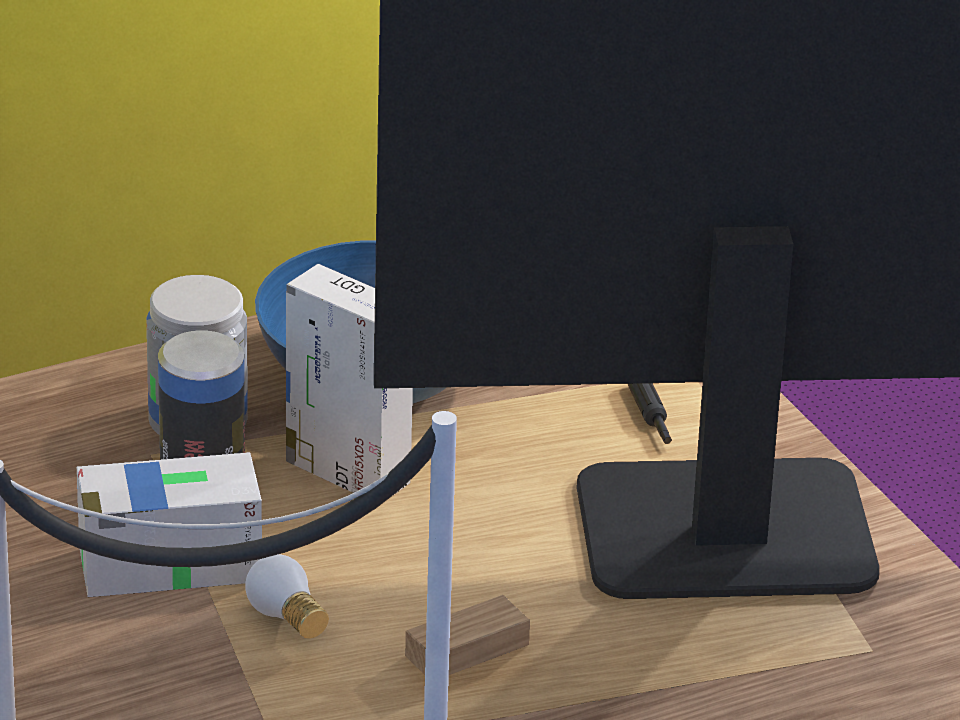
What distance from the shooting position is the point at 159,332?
2978 mm

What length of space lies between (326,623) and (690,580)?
11.15 inches

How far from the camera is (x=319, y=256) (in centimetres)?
314.6

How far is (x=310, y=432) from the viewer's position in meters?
2.980

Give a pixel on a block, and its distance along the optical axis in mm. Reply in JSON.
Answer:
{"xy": [475, 635], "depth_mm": 2793}

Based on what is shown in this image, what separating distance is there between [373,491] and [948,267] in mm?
586

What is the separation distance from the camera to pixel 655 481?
2.989m

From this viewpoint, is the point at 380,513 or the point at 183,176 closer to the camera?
the point at 380,513

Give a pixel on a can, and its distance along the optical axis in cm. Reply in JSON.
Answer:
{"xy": [201, 396], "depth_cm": 290.4}

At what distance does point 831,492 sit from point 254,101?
69.6cm

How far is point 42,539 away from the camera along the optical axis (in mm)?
2919

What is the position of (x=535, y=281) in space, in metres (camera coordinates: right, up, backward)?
(0.041, 0.058, -2.807)

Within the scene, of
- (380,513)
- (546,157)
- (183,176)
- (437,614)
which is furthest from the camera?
(183,176)

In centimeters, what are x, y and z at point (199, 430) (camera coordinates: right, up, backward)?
(-21.5, -5.4, -292.2)

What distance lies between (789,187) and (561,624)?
369mm

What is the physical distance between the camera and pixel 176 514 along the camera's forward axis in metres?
2.831

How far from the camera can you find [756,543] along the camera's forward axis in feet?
9.589

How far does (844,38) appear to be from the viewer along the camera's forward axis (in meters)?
2.714

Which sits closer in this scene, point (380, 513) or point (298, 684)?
point (298, 684)
